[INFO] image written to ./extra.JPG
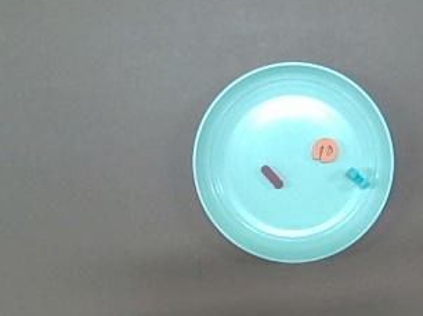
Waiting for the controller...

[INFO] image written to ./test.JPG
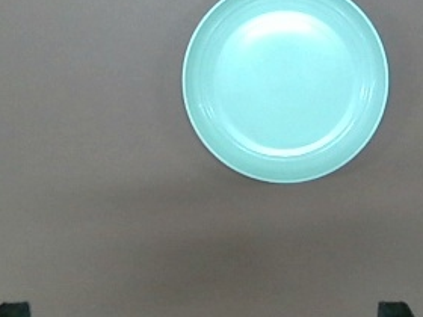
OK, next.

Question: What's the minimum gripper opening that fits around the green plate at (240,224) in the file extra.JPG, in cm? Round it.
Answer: Close to 20 centimeters.

